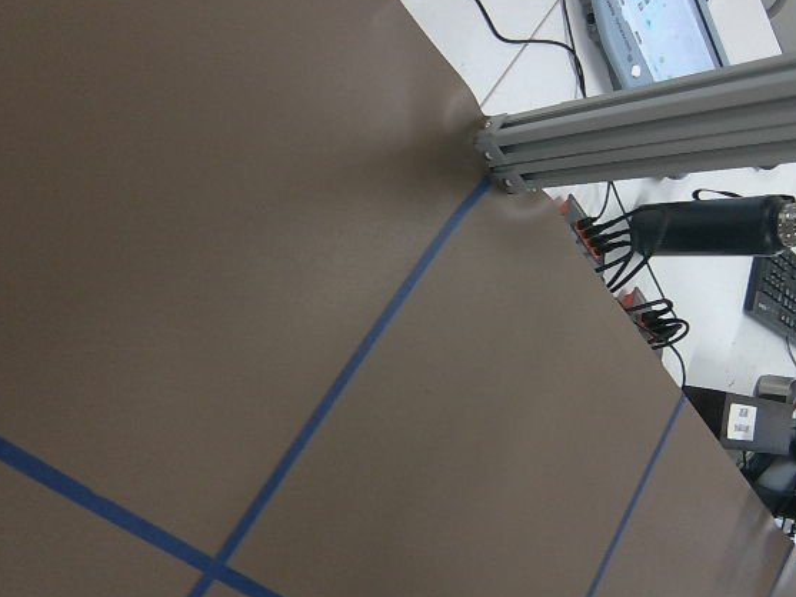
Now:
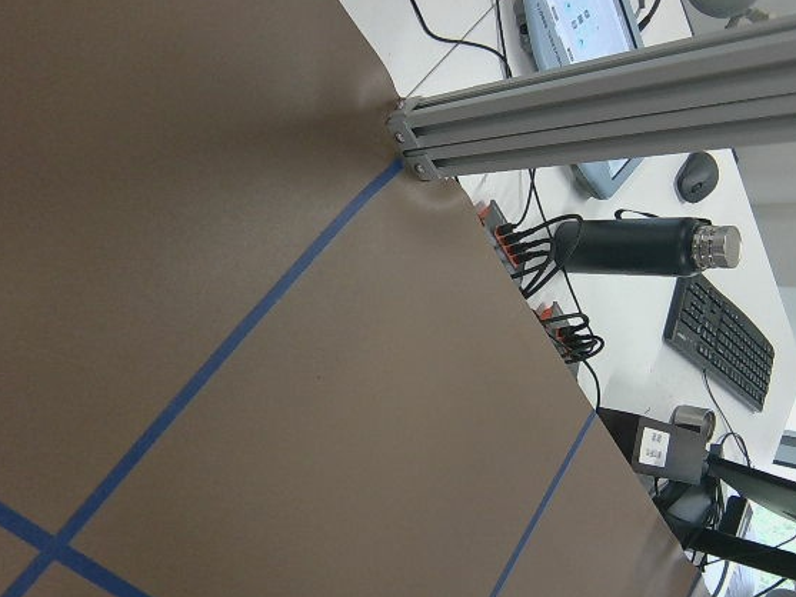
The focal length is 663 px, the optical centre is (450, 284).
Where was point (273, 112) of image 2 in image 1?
[371, 147]
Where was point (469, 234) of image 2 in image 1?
[557, 239]
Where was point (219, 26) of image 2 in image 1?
[318, 73]
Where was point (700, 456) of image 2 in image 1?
[788, 426]
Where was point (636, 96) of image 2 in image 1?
[733, 114]
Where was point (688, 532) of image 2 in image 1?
[777, 501]
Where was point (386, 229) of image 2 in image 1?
[479, 244]
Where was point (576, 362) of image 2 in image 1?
[662, 346]
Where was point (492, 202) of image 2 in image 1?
[569, 196]
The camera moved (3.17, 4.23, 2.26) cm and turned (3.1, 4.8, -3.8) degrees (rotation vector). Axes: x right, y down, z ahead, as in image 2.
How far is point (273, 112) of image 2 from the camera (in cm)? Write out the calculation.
Match in image 1: (371, 147)
Lens distortion: small
Without the rotation = (371, 147) rotated by (-3.1, -4.8, 3.8) degrees = (323, 176)
Disparity in y = 176 - 112 = 64 px
Pixels from centre = 176 - 284 = -108 px
Depth = (focal length * move down - pixels from centre * move ahead) / disparity = (663 * 4.23 - (-108) * 2.26) / 64 = (2804.49 - (-244.08)) / 64 = 3048.57 / 64 = 47.6 cm
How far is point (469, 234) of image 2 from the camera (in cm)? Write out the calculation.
Match in image 1: (557, 239)
Lens distortion: small
Without the rotation = (557, 239) rotated by (-3.1, -4.8, 3.8) degrees = (502, 280)
Disparity in y = 280 - 234 = 46 px
Pixels from centre = 280 - 284 = -4 px
Depth = (focal length * move down - pixels from centre * move ahead) / disparity = (663 * 4.23 - (-4) * 2.26) / 46 = (2804.49 - (-9.04)) / 46 = 2813.53 / 46 = 61.2 cm
